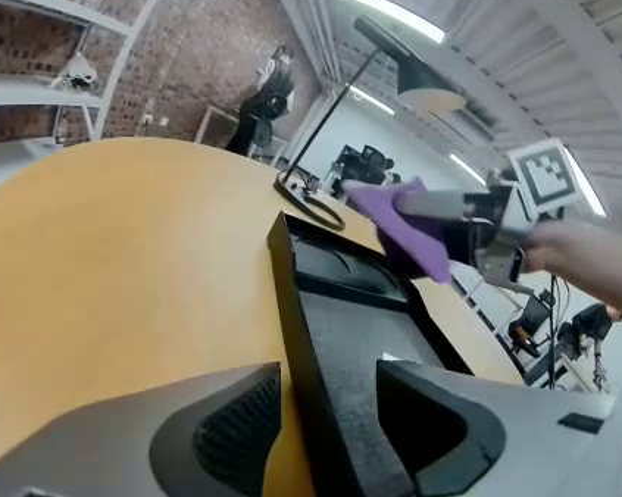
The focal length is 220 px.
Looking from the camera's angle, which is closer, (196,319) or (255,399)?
(255,399)

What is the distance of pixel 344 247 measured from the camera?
0.337 meters

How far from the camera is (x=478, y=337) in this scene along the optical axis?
410 mm

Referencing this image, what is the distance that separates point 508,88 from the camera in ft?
5.992

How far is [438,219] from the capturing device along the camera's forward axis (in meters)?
0.206

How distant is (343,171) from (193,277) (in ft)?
7.445

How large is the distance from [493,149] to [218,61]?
4700mm

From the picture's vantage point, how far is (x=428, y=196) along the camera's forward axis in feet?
0.689

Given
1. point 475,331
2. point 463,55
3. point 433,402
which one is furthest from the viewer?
point 463,55

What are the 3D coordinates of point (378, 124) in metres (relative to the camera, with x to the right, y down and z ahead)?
(1.516, -2.888, 4.584)

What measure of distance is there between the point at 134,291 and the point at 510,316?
170.00 inches

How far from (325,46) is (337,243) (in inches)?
184.72

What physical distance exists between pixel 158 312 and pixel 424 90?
21.14 inches

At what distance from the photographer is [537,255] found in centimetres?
16.0

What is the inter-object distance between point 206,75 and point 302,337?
3060 millimetres

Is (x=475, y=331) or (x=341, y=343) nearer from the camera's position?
(x=341, y=343)

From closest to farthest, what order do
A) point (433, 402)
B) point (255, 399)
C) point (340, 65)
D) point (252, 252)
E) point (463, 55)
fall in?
point (433, 402) → point (255, 399) → point (252, 252) → point (463, 55) → point (340, 65)

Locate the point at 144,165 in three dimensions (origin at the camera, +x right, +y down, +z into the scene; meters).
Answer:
(-0.273, -0.133, 0.311)

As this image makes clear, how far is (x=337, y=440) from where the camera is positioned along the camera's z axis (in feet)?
0.356

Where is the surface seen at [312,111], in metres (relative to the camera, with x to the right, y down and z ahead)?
(-0.017, -3.343, 4.909)

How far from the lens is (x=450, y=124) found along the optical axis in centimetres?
334.6

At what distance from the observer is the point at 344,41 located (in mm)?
3108

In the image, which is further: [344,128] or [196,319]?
[344,128]
